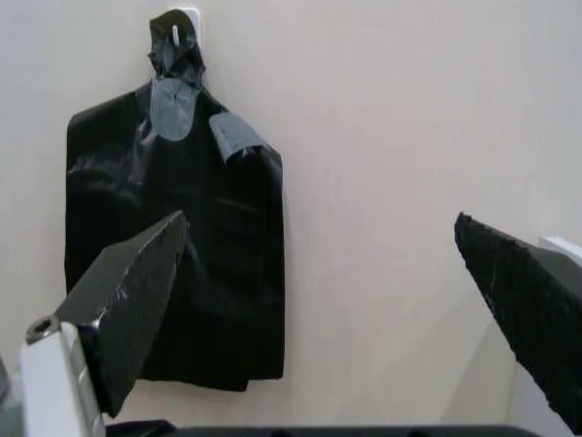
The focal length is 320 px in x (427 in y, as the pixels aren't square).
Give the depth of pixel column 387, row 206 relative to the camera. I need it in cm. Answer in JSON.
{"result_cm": 51.1}
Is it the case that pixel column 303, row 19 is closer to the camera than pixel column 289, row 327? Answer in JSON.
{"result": true}
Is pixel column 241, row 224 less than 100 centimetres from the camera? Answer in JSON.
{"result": true}
